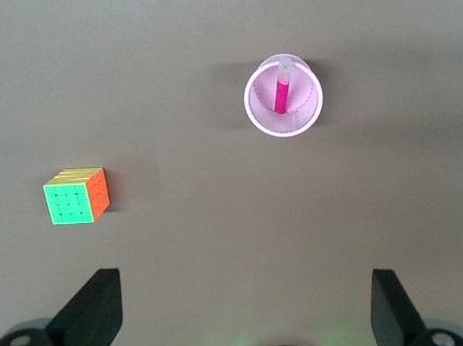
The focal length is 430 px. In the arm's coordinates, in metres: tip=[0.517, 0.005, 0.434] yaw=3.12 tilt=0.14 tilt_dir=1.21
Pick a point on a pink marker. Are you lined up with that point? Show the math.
Pink marker: pixel (286, 64)
Spot straight below the gripper: (281, 110)
Gap right in the picture ≈ 0.010 m
Gap up in the picture ≈ 0.067 m
Picture right, in the arm's axes = (cos(yaw), sin(yaw)) = (cos(3.12), sin(3.12)) = (-1.000, 0.022)
Picture up, in the arm's axes = (-sin(yaw), cos(yaw)) = (-0.022, -1.000)
Move = gap right × picture right + gap up × picture up = 0.010 × (-1.000, 0.022) + 0.067 × (-0.022, -1.000) = (-0.011, -0.067) m
Target = tip + move = (0.517, 0.005) + (-0.011, -0.067) = (0.506, -0.062) m
Length of the move = √((-0.011)² + (-0.067)²) = 0.068 m
Lined up (within 0.02 m)? 0.068 ≥ 0.02, so no
